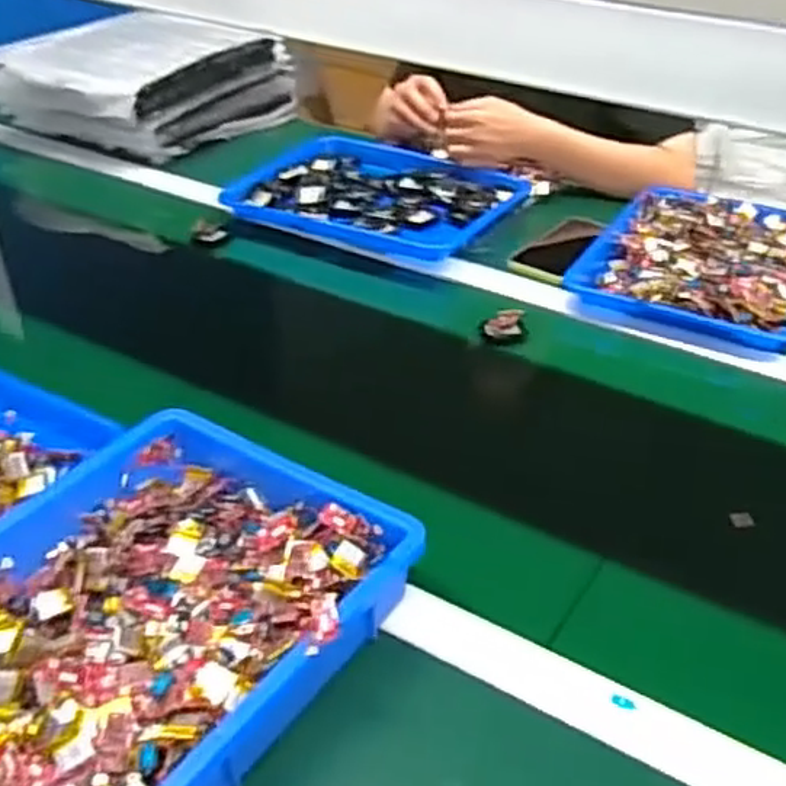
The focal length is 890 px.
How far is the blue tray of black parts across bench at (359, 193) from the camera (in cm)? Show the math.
Edge pixels: (220, 201), (535, 186)
Actual span: about 40.5 cm
Apparent span = sqrt((535 - 220)^2 + (201 - 186)^2) = 315 px
Depth = focal length * actual span / apparent span = 890 * 40.5 / 315 = 114.4 cm
